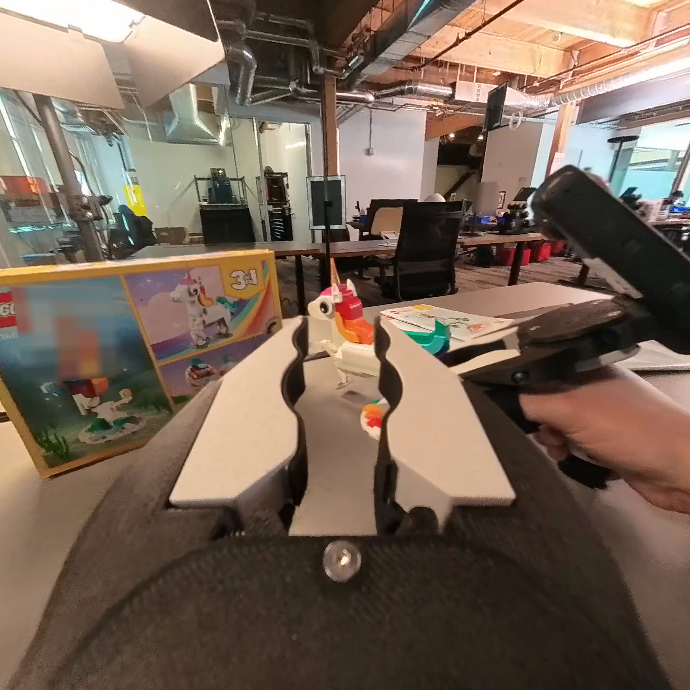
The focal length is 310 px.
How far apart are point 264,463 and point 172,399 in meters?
0.216

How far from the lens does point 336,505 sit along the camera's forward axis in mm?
197

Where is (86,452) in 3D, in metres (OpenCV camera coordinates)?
(-0.192, 0.080, 0.227)

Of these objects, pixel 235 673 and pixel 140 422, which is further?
pixel 140 422

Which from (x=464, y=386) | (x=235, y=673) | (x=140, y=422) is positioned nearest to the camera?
(x=235, y=673)

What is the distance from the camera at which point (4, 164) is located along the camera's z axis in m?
4.049

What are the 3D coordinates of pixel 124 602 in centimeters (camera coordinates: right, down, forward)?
(-3.4, 4.0, 4.6)

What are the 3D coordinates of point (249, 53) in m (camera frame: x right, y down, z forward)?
(-1.137, -3.470, 3.746)

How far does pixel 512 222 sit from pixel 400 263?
1781 mm

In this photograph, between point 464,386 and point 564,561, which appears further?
point 464,386

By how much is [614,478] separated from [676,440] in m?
0.065

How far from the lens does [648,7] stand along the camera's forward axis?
4.117 meters

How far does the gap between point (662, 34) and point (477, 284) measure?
3.800 m

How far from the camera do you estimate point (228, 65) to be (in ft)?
13.418

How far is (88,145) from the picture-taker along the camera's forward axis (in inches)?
194.84

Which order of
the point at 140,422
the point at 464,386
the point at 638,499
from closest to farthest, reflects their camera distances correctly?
the point at 464,386 → the point at 638,499 → the point at 140,422

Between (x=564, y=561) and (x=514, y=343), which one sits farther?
(x=514, y=343)

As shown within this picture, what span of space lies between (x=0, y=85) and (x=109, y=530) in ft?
1.954

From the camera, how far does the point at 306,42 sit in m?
3.833

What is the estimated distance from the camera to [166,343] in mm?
233

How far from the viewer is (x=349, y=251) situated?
2.285 meters

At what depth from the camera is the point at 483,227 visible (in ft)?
13.087

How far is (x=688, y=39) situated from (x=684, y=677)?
6.892 meters
